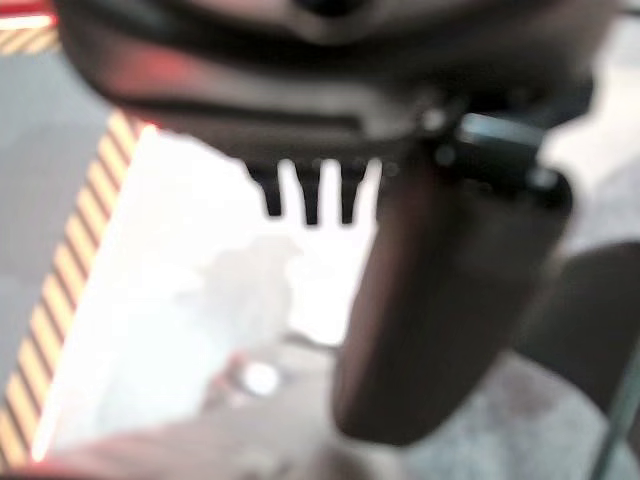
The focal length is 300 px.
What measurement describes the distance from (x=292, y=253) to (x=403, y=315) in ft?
1.391

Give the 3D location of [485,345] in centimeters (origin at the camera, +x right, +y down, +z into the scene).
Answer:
(3.3, 2.0, 6.5)

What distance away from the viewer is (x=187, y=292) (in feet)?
1.512

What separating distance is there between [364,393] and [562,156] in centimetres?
64.4

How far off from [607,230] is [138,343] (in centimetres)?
76.7

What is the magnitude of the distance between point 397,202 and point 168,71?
0.046 m

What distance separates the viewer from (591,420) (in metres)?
0.362

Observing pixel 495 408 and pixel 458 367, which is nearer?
pixel 458 367

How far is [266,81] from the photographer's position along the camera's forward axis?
0.044 metres

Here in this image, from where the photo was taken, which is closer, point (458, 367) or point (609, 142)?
point (458, 367)

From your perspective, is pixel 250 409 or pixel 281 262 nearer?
pixel 250 409

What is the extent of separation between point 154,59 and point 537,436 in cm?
50.4

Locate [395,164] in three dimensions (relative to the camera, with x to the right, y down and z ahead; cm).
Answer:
(1.4, -2.1, 7.1)

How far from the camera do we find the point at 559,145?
549mm

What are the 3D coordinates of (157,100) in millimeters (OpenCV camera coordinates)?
(-28, -24, 48)

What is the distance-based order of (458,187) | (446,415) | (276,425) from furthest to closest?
(276,425)
(446,415)
(458,187)

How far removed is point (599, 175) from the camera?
1.766ft

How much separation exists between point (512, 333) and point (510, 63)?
0.051 m

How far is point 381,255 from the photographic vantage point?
0.234 feet

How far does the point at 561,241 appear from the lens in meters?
0.051

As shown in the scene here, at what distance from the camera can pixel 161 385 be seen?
431 millimetres

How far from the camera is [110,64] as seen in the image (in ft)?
0.141

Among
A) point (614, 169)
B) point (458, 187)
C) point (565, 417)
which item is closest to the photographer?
point (458, 187)
